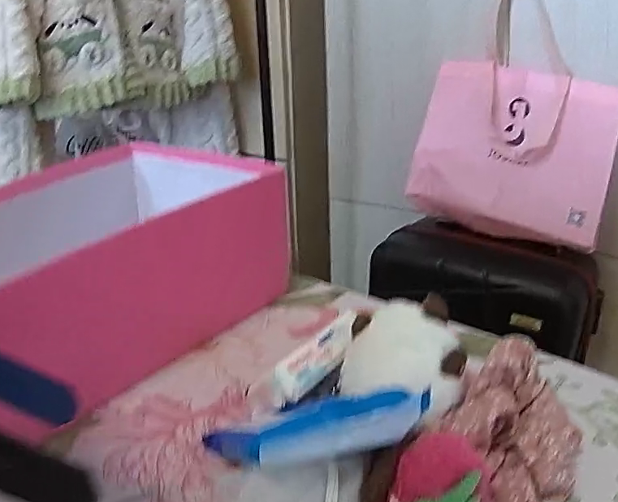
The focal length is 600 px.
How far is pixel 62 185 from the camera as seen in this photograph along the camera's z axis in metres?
0.530

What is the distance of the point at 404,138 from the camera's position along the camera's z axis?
1.103 meters

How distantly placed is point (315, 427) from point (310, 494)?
3.2 centimetres

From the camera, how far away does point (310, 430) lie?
234 millimetres

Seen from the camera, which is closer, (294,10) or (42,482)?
(42,482)

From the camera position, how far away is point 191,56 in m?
1.223

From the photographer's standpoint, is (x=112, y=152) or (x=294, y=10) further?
(x=294, y=10)

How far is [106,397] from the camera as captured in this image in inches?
14.76

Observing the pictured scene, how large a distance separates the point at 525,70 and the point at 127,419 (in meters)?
0.798

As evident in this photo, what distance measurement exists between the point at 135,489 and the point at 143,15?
3.541 feet

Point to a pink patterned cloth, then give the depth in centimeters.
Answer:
[526, 408], 30.8 centimeters

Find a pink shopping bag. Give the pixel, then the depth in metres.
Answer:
(517, 165), 0.873 metres

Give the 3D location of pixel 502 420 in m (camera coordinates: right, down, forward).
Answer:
(0.099, 0.083, 0.289)

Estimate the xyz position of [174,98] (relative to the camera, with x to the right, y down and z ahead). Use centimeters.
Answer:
(-28.2, -33.3, 125.0)

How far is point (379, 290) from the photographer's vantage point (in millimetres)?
971

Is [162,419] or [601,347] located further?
[601,347]

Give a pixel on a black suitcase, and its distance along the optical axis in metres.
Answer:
[485,287], 0.863 metres

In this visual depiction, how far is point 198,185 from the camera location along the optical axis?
534mm

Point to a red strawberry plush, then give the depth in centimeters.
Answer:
(432,490), 23.2 centimeters

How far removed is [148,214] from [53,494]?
464 millimetres

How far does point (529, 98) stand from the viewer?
2.869 feet
